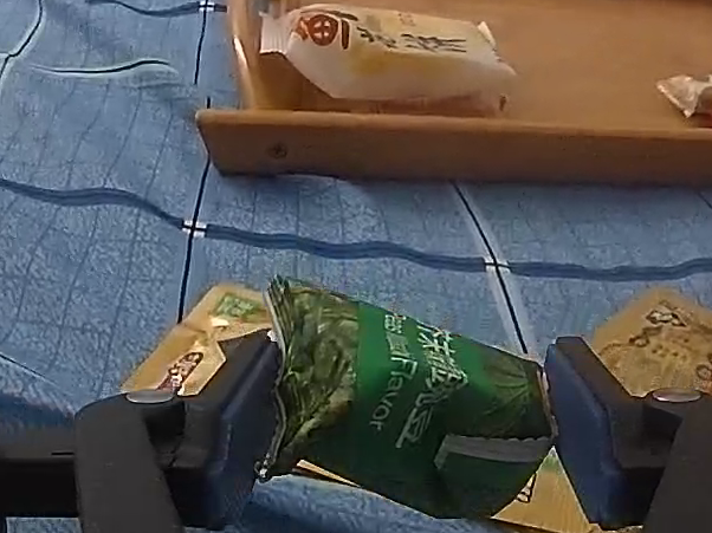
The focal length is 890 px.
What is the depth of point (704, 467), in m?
0.084
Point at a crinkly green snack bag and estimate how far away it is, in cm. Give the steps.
Position in the image: (420, 414)
Endpoints: (377, 490), (421, 322)
Apparent size = sqrt((421 - 377)**2 + (490 - 322)**2) = 174 px
True size ~ 2.8 cm
Distance = focal length * true size / apparent size = 890 * 2.8 / 174 = 14.3 cm
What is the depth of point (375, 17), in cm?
39.9
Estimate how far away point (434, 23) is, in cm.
41.2
